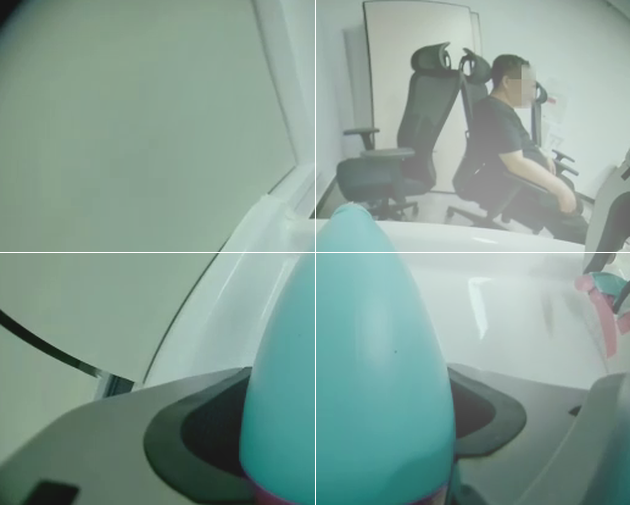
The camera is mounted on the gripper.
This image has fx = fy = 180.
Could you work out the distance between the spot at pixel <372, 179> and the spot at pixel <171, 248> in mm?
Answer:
1063 mm
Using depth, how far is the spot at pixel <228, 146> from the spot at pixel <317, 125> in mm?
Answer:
918 mm
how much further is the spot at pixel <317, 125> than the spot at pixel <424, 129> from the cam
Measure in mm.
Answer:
679 mm
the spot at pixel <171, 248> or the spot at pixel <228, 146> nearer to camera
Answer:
the spot at pixel <171, 248>
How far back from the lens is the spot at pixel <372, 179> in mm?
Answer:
990 mm
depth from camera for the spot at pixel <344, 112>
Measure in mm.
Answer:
2007 mm
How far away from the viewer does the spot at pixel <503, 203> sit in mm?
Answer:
722 mm
